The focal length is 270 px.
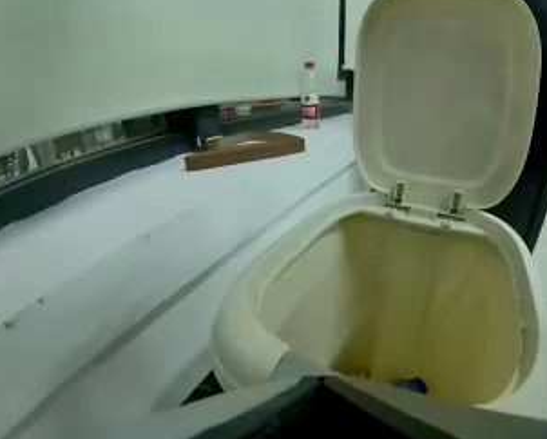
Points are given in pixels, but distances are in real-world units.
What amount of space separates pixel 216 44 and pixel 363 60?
45.0 cm

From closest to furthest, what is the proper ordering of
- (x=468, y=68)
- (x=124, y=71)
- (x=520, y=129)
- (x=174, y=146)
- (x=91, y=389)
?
(x=520, y=129) → (x=468, y=68) → (x=91, y=389) → (x=124, y=71) → (x=174, y=146)

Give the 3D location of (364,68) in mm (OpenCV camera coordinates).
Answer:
(96, -171, 277)

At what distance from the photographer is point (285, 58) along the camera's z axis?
82.4 centimetres

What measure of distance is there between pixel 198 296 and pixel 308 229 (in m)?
0.228

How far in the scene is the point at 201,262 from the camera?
0.389 metres

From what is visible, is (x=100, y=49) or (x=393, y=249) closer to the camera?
(x=393, y=249)

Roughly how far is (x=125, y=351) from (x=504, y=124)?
0.493 meters

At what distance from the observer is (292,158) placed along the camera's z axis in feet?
1.899

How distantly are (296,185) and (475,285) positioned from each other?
404 mm

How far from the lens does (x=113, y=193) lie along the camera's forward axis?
0.450 meters

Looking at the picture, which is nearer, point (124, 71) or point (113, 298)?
point (113, 298)

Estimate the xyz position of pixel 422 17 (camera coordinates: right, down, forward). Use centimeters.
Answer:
(15.0, -22.3, 23.6)

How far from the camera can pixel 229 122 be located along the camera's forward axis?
2.617 ft

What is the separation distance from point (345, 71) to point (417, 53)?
44.88 inches

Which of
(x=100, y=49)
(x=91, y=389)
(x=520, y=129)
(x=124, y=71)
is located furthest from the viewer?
(x=124, y=71)

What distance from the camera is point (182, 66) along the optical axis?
52.9cm

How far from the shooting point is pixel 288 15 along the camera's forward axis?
78.8cm

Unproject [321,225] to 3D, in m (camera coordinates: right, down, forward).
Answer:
(0.047, 0.006, 0.265)

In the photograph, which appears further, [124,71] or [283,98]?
[283,98]

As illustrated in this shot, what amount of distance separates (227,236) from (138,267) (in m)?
0.155

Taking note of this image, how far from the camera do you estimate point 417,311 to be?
0.297 metres

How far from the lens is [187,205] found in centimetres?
37.0
